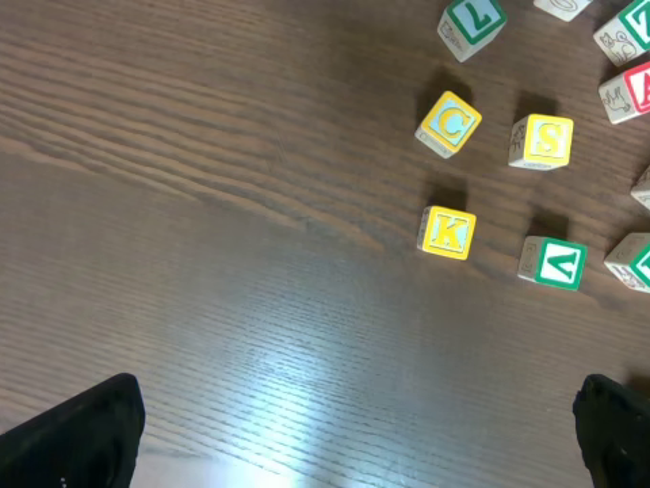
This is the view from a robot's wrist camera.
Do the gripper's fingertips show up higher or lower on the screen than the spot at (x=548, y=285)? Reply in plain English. In the picture, the gripper's fingertips appear lower than the spot at (x=548, y=285).
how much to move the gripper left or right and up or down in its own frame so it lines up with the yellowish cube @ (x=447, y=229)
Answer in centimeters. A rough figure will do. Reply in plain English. To center the yellowish cube @ (x=447, y=229) on the tool axis, the gripper moves 6 cm to the right and 4 cm down.
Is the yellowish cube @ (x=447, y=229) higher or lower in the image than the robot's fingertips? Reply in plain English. The yellowish cube @ (x=447, y=229) is higher in the image.
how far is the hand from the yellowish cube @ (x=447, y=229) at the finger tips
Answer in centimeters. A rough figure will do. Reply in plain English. Straight-line range from the fingertips to the yellowish cube @ (x=447, y=229): 20 cm.
